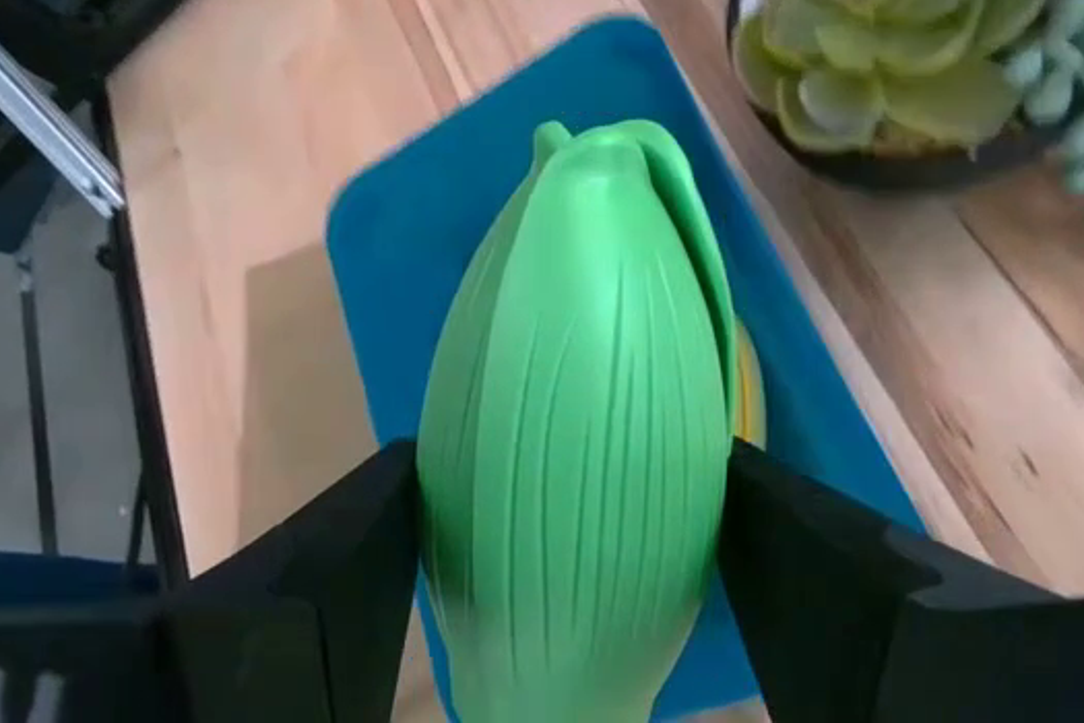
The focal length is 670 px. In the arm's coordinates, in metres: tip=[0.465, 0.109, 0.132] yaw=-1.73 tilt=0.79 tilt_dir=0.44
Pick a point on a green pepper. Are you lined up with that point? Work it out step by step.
Green pepper: pixel (579, 414)
Where the gripper would land, going straight down: (575, 469)
Offset right in the picture ≈ 0.015 m
Offset up in the picture ≈ 0.002 m
Picture right, in the arm's axes = (cos(yaw), sin(yaw)) = (cos(-1.73), sin(-1.73)) = (-0.159, -0.987)
Picture up, in the arm's axes = (-sin(yaw), cos(yaw)) = (0.987, -0.159)
Move = offset right · picture right + offset up · picture up = 0.015 · (-0.159, -0.987) + 0.002 · (0.987, -0.159) = (0.000, -0.015) m
New position = tip + move = (0.465, 0.109) + (0.000, -0.015) = (0.465, 0.094) m
Length of the move = √(0.000² + (-0.015)²) = 0.015 m
Lined up (within 0.02 m)? 0.015 < 0.02, so yes
